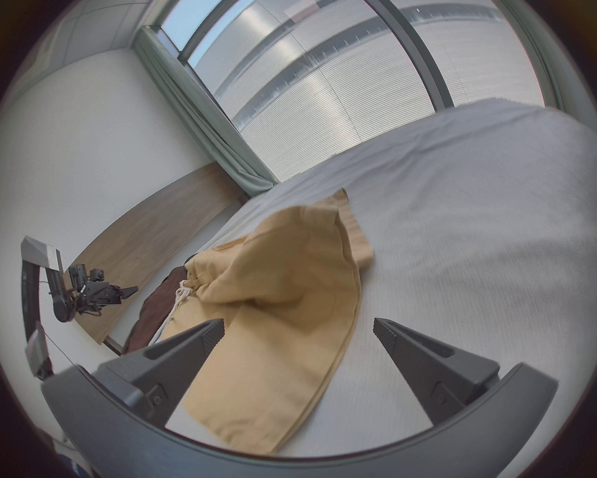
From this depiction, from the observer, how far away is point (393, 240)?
0.494 feet

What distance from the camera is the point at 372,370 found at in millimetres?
78

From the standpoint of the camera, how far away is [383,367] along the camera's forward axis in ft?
0.249

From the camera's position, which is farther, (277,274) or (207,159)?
(207,159)

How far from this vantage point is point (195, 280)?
1.103ft

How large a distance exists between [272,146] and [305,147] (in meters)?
0.258

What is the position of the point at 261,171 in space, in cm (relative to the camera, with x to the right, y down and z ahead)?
(-28.7, -53.8, 120.7)

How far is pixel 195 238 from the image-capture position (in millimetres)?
986

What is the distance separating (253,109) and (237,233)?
1035 mm

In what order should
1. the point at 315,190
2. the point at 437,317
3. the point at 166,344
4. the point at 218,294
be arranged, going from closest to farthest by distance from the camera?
the point at 166,344, the point at 437,317, the point at 218,294, the point at 315,190

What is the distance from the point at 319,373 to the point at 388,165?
389mm

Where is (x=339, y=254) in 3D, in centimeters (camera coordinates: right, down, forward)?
(3.1, 1.1, 11.7)

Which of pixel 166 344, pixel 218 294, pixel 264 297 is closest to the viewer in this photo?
pixel 166 344

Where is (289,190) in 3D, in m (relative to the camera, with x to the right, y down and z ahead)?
(-0.039, -0.212, 0.690)

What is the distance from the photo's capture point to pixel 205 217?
1067 millimetres

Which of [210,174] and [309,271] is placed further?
[210,174]

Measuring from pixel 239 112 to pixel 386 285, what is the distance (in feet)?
4.799

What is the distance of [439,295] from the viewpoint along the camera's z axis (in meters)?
0.086

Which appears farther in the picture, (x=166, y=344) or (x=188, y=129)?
(x=188, y=129)

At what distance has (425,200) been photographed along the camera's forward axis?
162 mm

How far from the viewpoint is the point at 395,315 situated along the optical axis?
97 mm

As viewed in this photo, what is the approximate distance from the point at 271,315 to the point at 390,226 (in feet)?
0.534

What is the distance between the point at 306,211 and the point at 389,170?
11.40 inches
